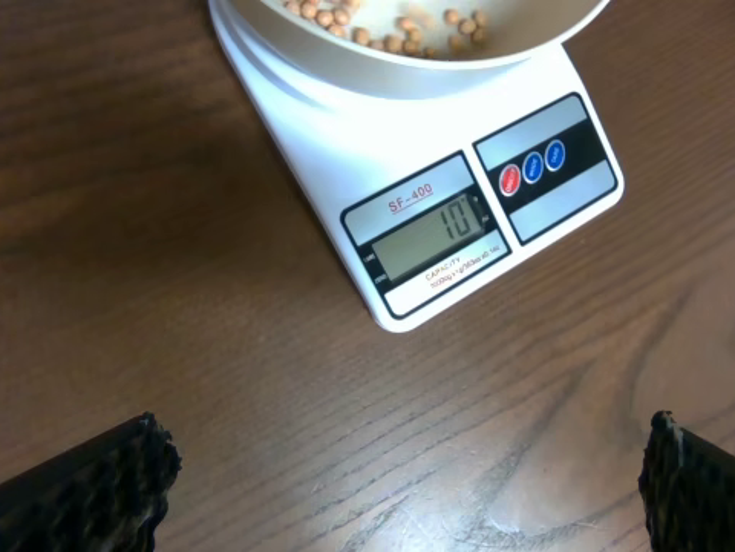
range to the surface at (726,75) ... 28.7cm.
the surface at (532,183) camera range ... 23.9cm.
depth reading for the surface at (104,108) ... 22.9cm.
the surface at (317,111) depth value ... 21.8cm.
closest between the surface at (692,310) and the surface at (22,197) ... The surface at (22,197).
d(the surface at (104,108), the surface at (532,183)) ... 19.9cm.
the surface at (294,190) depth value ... 23.8cm.
